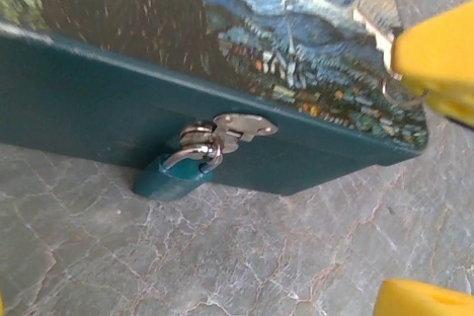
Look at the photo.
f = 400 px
Operator: If you stood beside the camera facing the same way as the lens, which side is the painted box @ (96,92) on, left or right?
Robot: left
Operator: Turning the camera which way, right or left, would fail to move the painted box @ (96,92) toward the centre of the frame?
Robot: right
